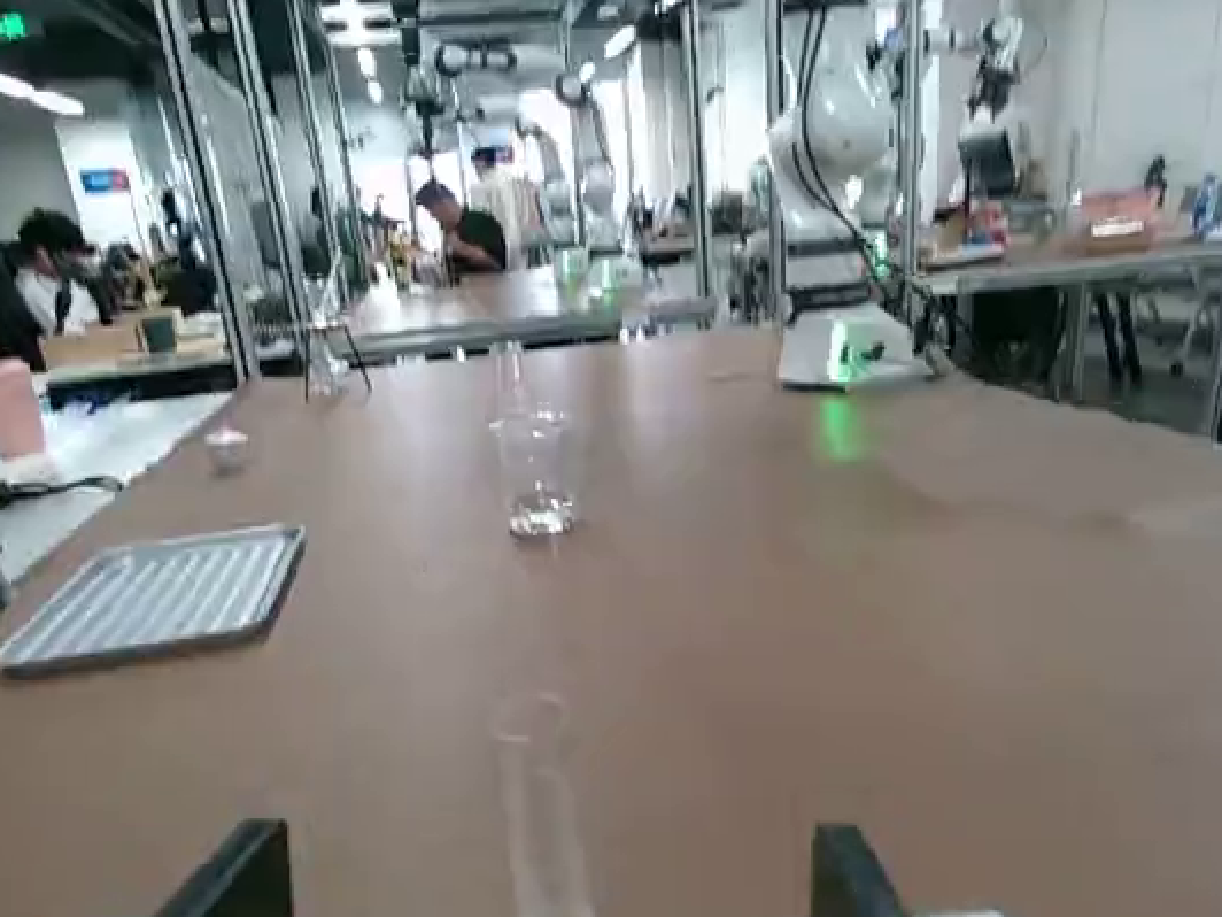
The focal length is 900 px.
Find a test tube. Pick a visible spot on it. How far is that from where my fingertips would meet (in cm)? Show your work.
Where the fingertips would meet: at (556, 835), depth ≈ 15.6 cm
Test tube: at (538, 787), depth ≈ 19.0 cm
Ahead = object depth − fingertip depth = 19.0 − 15.6 = 3.4 cm
Right of the fingertips ≈ -0.6 cm
Down from the fingertips ≈ 0.1 cm
Total distance = √(ahead² + right² + down²) = √(3.4² + (-0.6)² + 0.1²) = 3.5 cm
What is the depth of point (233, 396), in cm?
173.7
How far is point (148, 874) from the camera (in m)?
0.425
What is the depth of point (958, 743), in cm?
46.6
